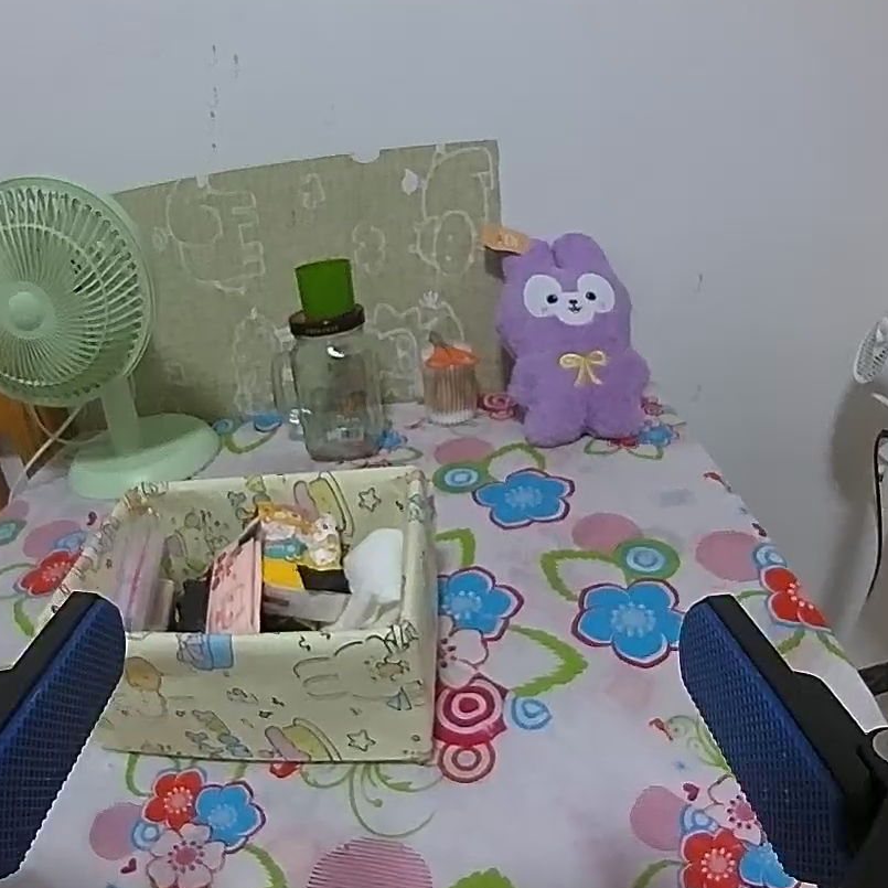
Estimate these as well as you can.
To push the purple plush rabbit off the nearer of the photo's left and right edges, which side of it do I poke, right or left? left
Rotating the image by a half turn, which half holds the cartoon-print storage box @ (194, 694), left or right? right
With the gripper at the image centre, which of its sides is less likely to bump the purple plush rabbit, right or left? left
